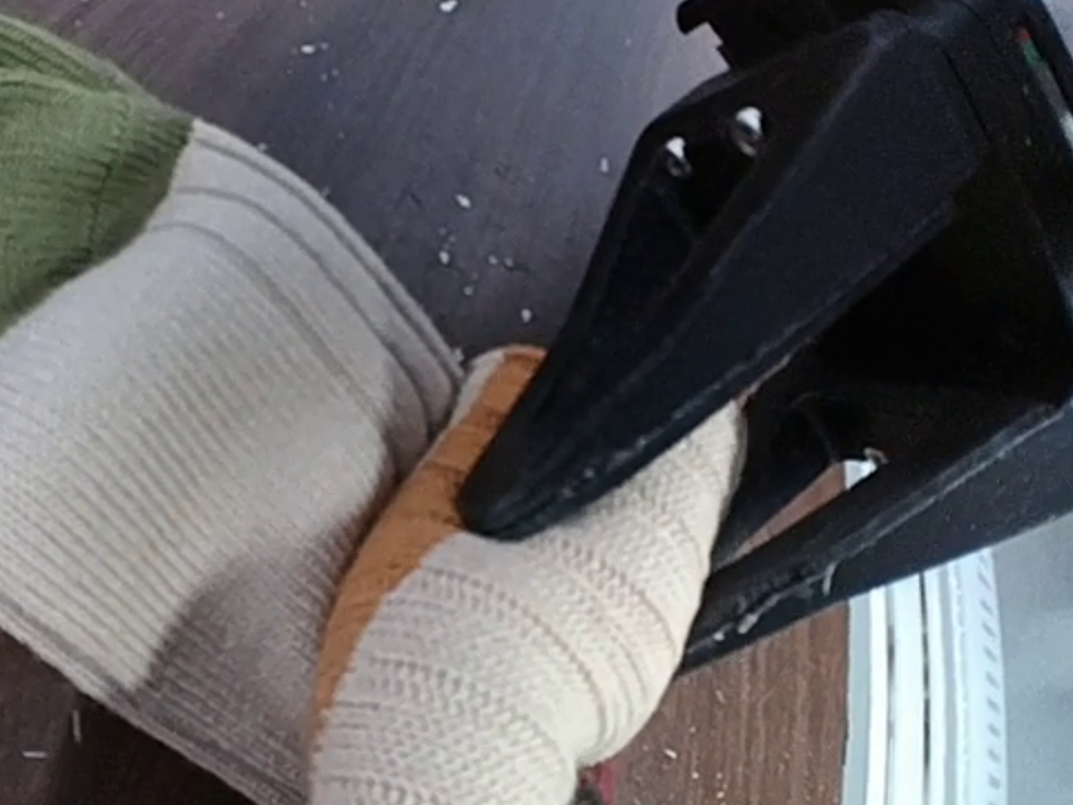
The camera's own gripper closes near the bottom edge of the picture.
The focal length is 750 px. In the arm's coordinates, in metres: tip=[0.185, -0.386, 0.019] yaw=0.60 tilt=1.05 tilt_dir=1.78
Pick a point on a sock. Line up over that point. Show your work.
Sock: at (119, 369)
Spot straight below the gripper: (471, 794)
Gap right in the image ~ -0.056 m
Gap up in the image ~ 0.043 m
Image right, in the arm's axes = (cos(yaw), sin(yaw)) = (cos(0.60), sin(0.60)) = (0.825, 0.565)
Image up, in the arm's axes = (-sin(yaw), cos(yaw)) = (-0.565, 0.825)
Move = gap right * image right + gap up * image up = -0.056 * (0.825, 0.565) + 0.043 * (-0.565, 0.825) = (-0.070, 0.004) m
Target = tip + move = (0.185, -0.386) + (-0.070, 0.004) = (0.115, -0.382) m
Length of the move = sqrt((-0.070)**2 + 0.004**2) = 0.070 m
Already lined up (within 0.02 m)? 0.070 >= 0.02, so no
